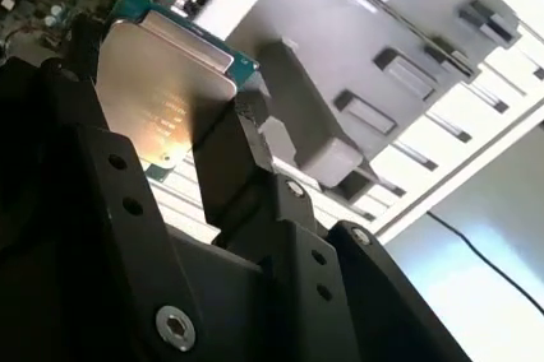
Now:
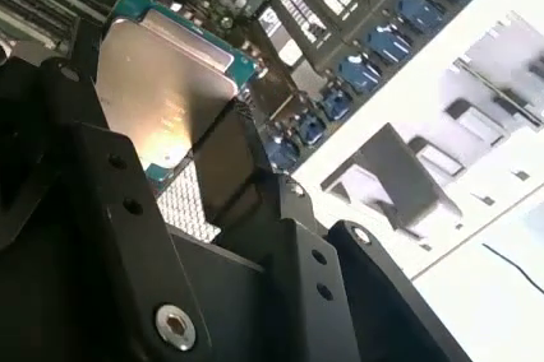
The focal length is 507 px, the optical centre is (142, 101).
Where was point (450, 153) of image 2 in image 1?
[381, 109]
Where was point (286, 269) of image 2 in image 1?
on the gripper
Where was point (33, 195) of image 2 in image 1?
on the gripper
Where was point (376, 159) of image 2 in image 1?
[284, 106]
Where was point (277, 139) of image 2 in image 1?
hidden
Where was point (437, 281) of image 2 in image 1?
hidden
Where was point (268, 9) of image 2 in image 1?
out of view
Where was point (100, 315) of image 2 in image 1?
on the gripper
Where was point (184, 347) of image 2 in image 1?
on the gripper
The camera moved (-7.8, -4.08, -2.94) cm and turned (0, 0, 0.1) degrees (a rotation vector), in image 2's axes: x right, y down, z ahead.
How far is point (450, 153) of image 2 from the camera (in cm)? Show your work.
Match in image 1: (381, 109)
Lens distortion: small
Without the rotation = (381, 109) rotated by (0, 0, -0.1) degrees = (381, 109)
Parallax in x = 381 − 450 = -69 px
Pixels from centre = 381 − 142 = 239 px
Depth = (focal length × move right − pixels from centre × move ahead) / parallax = (507 × (-7.8) − 239 × (-2.94)) / (-69) = (-3954.6 − (-702.66)) / (-69) = -3251.94 / (-69) = 47.1 cm
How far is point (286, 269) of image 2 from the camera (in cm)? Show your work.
Match in image 1: it moves with the camera, so can't triangulate
Estimated depth ≈ 8.7 cm
